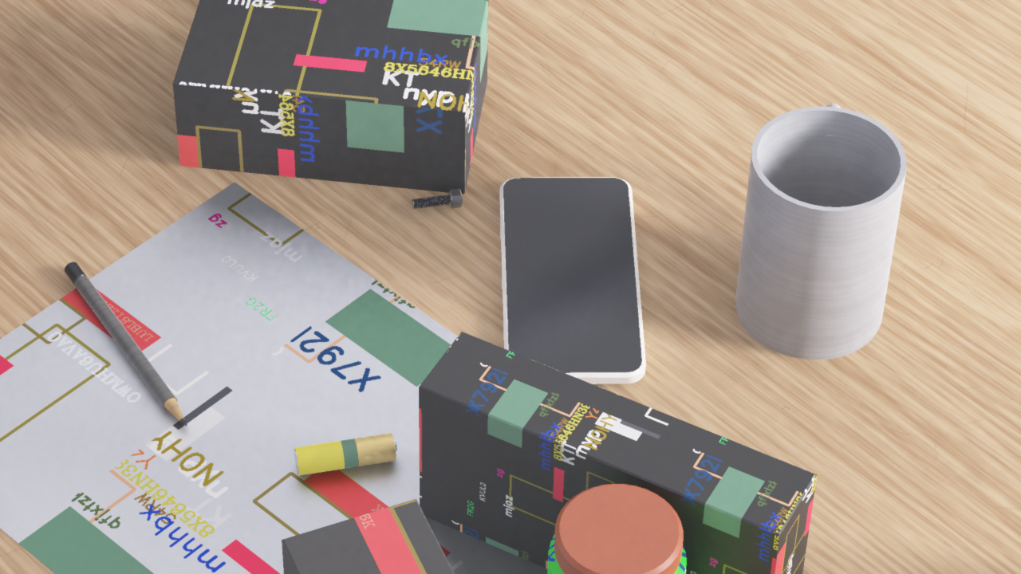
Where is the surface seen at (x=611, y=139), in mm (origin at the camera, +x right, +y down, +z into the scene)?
(57, -84, 1581)

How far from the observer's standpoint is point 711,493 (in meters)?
1.27

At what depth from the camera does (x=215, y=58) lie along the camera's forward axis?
1.53m

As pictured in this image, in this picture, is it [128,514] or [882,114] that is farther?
[882,114]

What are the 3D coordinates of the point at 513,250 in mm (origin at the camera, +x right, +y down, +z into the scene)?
(2, -20, 1504)

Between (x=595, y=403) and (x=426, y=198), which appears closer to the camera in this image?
(x=595, y=403)

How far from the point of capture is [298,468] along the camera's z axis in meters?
1.39

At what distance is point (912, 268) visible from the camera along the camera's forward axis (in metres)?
1.51

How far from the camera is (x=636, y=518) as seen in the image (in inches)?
49.55

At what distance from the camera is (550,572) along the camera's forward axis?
1263mm

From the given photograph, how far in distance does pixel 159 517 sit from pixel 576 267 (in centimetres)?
27.1

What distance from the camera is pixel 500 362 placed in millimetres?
1327

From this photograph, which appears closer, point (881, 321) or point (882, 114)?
point (881, 321)

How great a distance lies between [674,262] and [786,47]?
197mm

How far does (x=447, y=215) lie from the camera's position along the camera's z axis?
60.42 inches

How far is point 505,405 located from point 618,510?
0.271ft

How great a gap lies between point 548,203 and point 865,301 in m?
0.19

